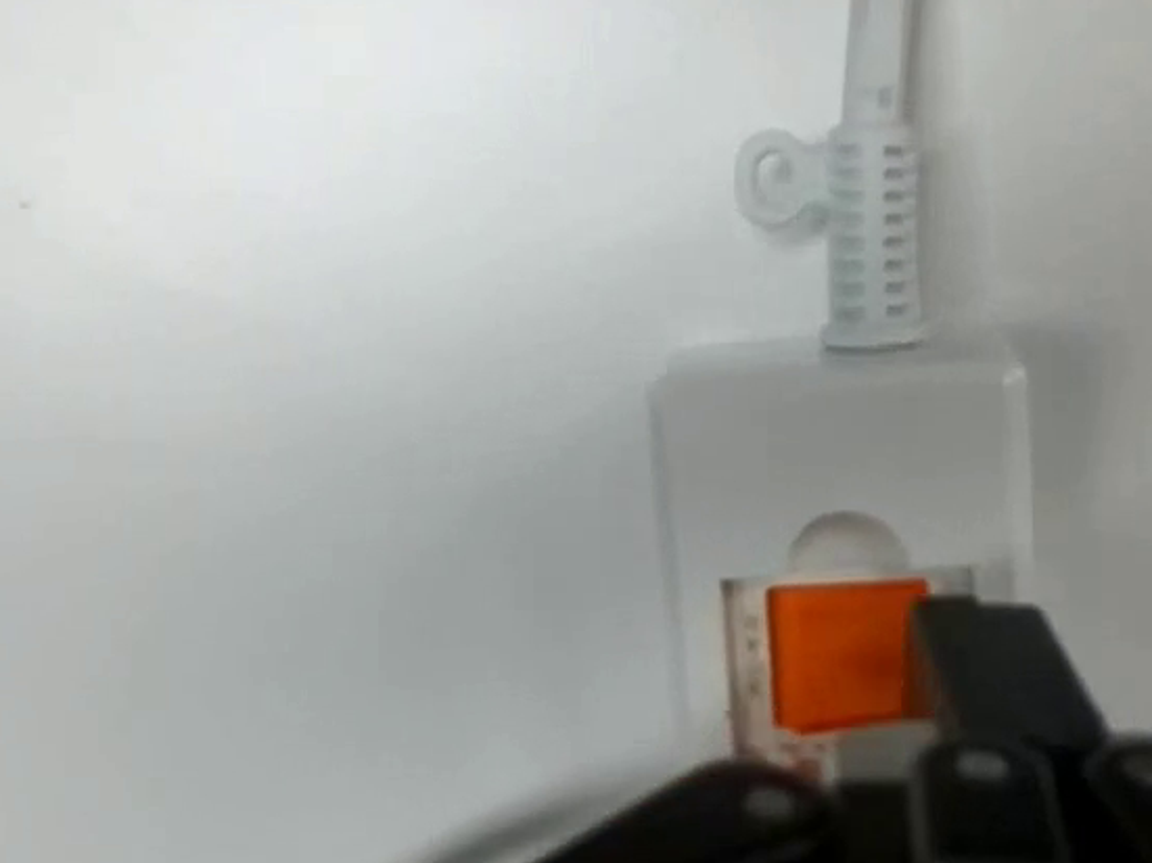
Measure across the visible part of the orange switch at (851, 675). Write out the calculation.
Physical size ≈ 2.0 cm
Opposite edges: (847, 584), (854, 726)
Apparent size = √((854 − 847)² + (726 − 584)²) = 142 px
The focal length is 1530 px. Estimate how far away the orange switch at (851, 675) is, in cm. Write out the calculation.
Depth = focal length × physical size ÷ apparent size = 1530 × 2.0 ÷ 142 = 21.5 cm
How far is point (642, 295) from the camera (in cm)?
23.0
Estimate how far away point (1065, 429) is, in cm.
23.1
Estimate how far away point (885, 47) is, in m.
0.206
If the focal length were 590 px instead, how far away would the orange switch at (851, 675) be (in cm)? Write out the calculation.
Depth = focal length × physical size ÷ apparent size = 590 × 2.0 ÷ 142 = 8.3 cm
